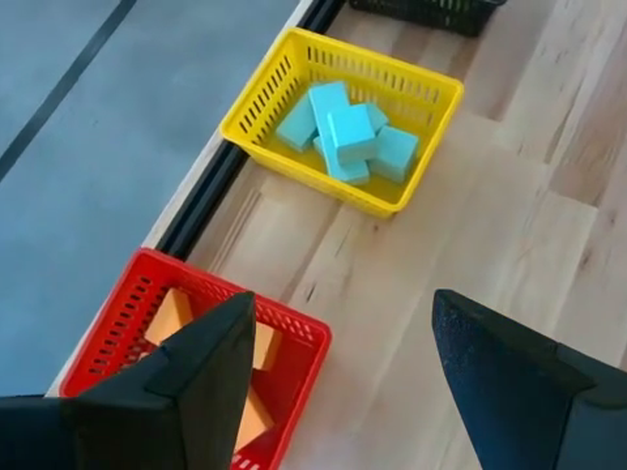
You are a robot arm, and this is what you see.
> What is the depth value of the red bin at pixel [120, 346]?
30.6cm.
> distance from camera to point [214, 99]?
145.9cm.
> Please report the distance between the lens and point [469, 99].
36.7cm.
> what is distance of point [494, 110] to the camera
36.0cm.
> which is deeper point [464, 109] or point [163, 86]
Point [163, 86].
